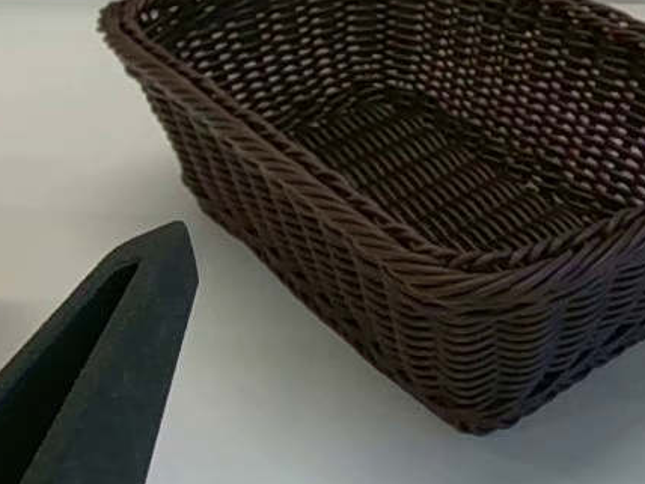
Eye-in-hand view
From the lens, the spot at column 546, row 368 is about 34.8 cm away.
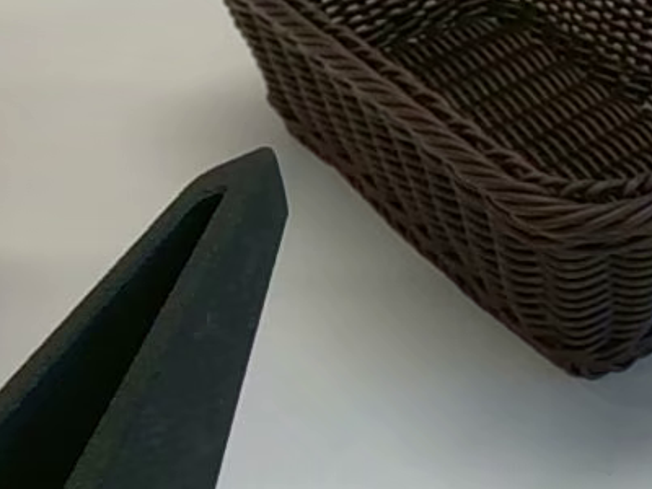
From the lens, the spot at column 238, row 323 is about 11.3 cm away.
